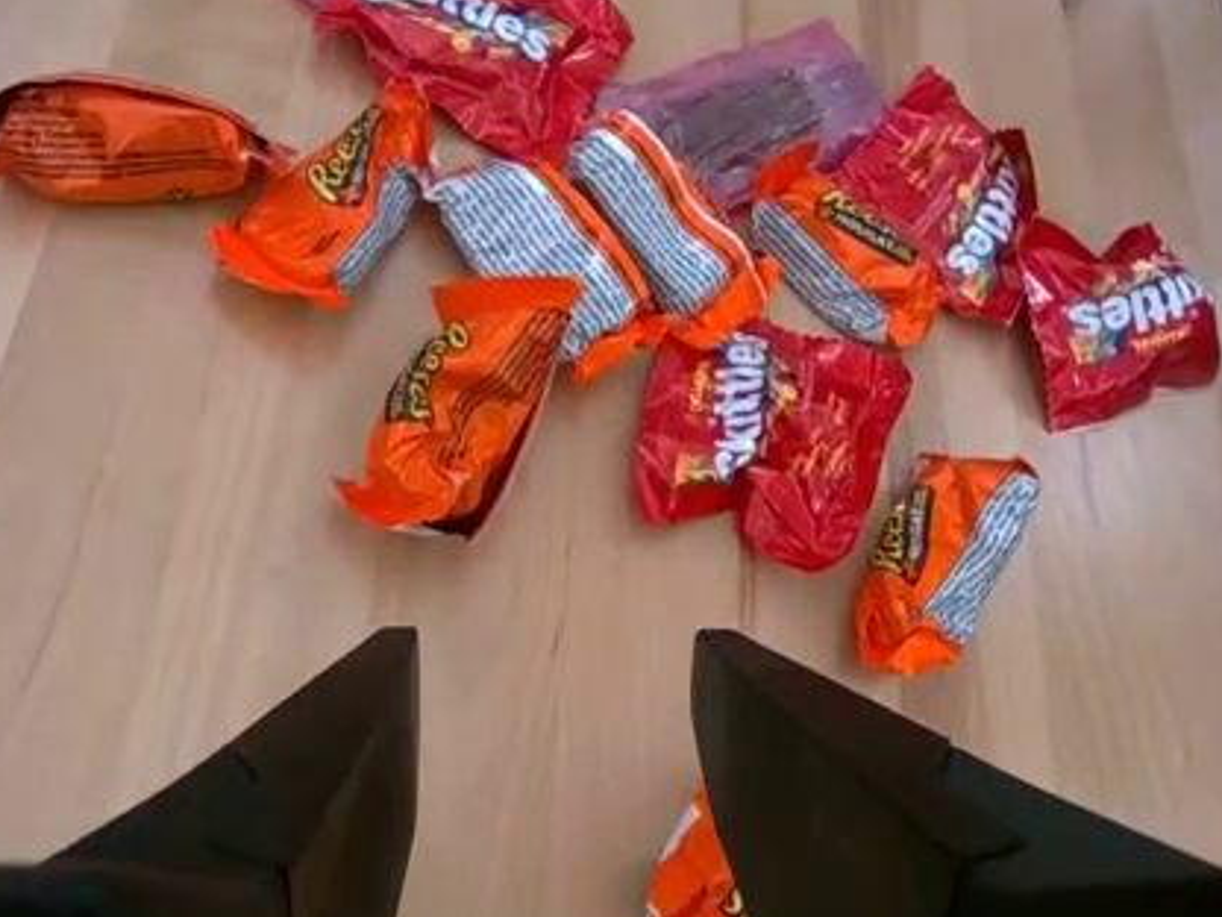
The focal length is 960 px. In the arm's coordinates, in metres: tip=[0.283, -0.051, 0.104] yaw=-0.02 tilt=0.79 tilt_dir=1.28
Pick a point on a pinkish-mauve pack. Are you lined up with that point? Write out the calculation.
Pinkish-mauve pack: at (776, 95)
Spot straight below the gripper: (402, 790)
Gap right in the image ≈ 0.113 m
Gap up in the image ≈ 0.219 m
Image right, in the arm's axes = (cos(yaw), sin(yaw)) = (cos(-0.02), sin(-0.02)) = (1.000, -0.020)
Image up, in the arm's axes = (-sin(yaw), cos(yaw)) = (0.020, 1.000)
Move = gap right * image right + gap up * image up = 0.113 * (1.000, -0.020) + 0.219 * (0.020, 1.000) = (0.117, 0.217) m
Goal = tip + move = (0.283, -0.051) + (0.117, 0.217) = (0.400, 0.166) m
Length of the move = sqrt(0.117^2 + 0.217^2) = 0.247 m
Lined up (within 0.02 m)? 0.247 >= 0.02, so no
